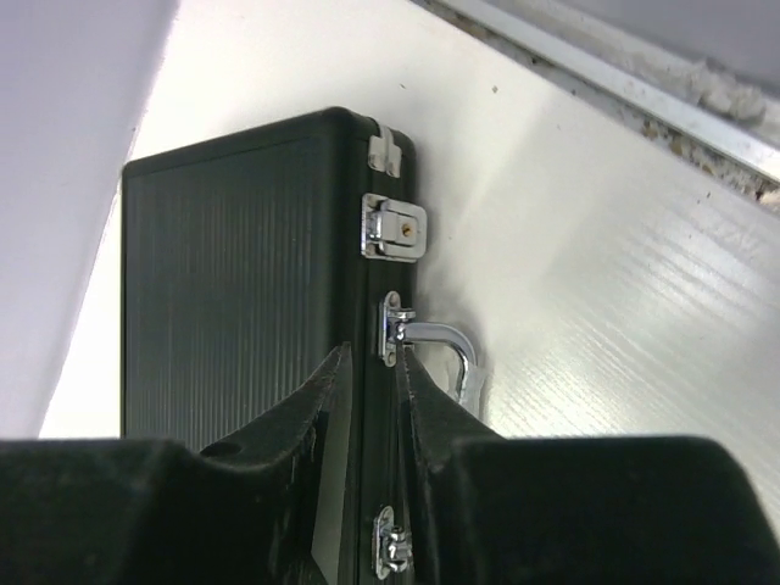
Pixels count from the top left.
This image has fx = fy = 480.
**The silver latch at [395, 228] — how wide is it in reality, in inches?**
~1.1 inches

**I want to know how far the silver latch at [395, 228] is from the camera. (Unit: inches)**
~8.4 inches

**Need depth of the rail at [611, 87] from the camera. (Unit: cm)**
~20.6 centimeters

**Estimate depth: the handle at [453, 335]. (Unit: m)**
~0.220 meters

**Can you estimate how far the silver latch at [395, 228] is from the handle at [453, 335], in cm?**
~5.6 centimeters

